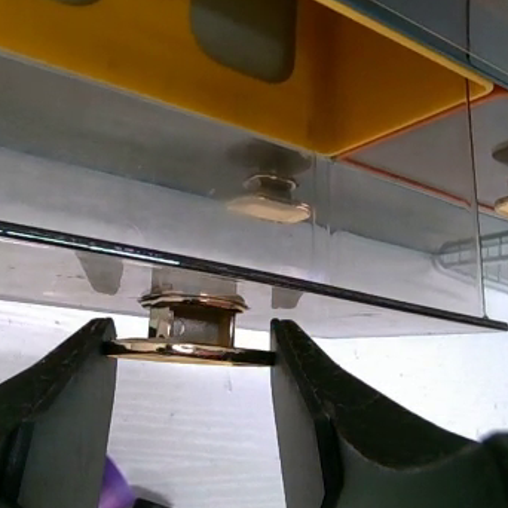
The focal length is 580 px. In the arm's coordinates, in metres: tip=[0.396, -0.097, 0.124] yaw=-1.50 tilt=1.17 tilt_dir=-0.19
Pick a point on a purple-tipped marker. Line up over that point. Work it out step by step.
Purple-tipped marker: at (115, 490)
Where the gripper would land: (190, 331)
Offset right in the picture: about 0.022 m (measured in the arm's xy plane; from this camera angle, the point appears left of the landing spot)
Offset up in the picture: about -0.056 m
Picture right, in the arm's axes = (cos(yaw), sin(yaw)) = (cos(-1.50), sin(-1.50)) = (0.071, -0.997)
Picture up, in the arm's axes = (-sin(yaw), cos(yaw)) = (0.997, 0.071)
Move = offset right * picture right + offset up * picture up = 0.022 * (0.071, -0.997) + (-0.056) * (0.997, 0.071) = (-0.054, -0.026) m
New position = tip + move = (0.396, -0.097) + (-0.054, -0.026) = (0.342, -0.123) m
Distance to move = sqrt((-0.054)^2 + (-0.026)^2) = 0.060 m
Lined up to begin with (within 0.02 m)? 0.060 >= 0.02, so no
